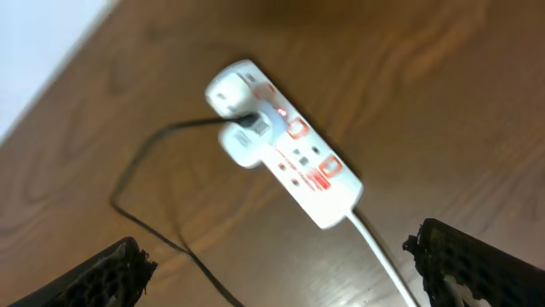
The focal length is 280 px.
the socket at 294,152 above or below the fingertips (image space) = above
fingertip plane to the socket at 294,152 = 20 cm
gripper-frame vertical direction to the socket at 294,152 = down
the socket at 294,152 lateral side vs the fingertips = right
